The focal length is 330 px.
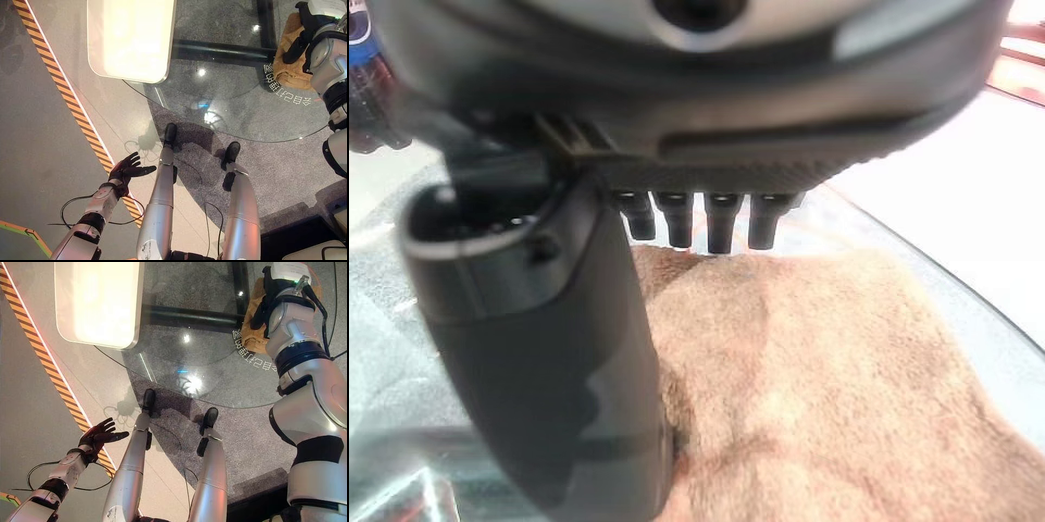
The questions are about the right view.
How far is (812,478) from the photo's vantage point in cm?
10.2

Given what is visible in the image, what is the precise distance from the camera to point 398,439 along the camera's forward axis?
146 mm

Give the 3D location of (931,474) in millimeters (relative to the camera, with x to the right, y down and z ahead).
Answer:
(84, 74, 113)

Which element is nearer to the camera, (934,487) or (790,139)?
(790,139)

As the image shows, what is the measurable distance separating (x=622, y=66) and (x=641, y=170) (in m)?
0.021

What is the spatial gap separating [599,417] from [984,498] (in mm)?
140

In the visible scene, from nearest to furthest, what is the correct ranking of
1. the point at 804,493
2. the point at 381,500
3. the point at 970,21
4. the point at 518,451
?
the point at 970,21, the point at 518,451, the point at 804,493, the point at 381,500

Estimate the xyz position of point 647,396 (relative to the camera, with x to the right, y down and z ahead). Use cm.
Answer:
(-1.2, 3.1, 7.9)

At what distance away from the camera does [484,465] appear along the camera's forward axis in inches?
5.56

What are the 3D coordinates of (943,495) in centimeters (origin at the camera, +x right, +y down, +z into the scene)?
(8.7, 8.0, 11.1)

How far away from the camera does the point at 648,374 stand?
7.9 centimetres

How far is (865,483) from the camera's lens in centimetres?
10.8

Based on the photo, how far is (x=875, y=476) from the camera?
0.110 meters

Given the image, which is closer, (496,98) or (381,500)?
(496,98)

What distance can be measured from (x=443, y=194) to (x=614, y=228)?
1.04 inches

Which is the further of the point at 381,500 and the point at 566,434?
the point at 381,500

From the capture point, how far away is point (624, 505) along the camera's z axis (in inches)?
3.31

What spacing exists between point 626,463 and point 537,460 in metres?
0.021

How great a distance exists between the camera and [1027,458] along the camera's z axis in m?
0.117

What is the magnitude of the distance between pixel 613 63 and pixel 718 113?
0.017m

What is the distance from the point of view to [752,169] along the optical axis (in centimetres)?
6.9

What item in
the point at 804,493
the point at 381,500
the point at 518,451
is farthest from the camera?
the point at 381,500

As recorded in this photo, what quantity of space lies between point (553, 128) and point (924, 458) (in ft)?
0.506
